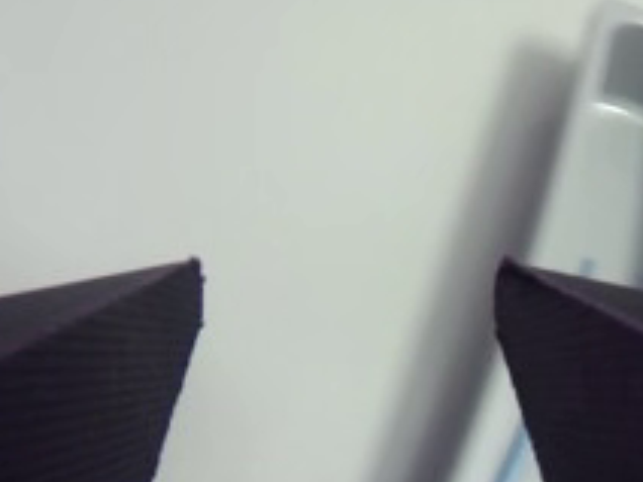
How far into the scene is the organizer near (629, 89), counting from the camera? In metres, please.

about 0.331 metres

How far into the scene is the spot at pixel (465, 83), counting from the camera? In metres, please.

about 0.344 metres

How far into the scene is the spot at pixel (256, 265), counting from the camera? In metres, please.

about 0.290 metres

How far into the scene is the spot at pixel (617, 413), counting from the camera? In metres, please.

about 0.076 metres

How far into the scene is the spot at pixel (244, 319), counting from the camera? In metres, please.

about 0.280 metres

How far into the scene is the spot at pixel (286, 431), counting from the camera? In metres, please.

about 0.261 metres

